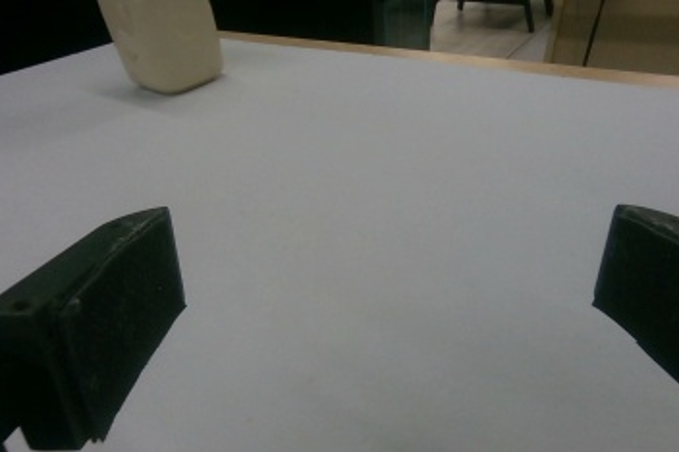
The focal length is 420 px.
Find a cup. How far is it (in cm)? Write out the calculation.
Position in the image: (162, 39)
Endpoints: (116, 47), (220, 47)
Span in pixels = 220 − 116 = 104 px
Actual span ≈ 9.7 cm
Depth = focal length × actual span / span in pixels = 420 × 9.7 / 104 = 39.2 cm
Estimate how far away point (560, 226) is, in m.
0.214
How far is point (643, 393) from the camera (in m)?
0.142
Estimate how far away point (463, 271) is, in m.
0.195
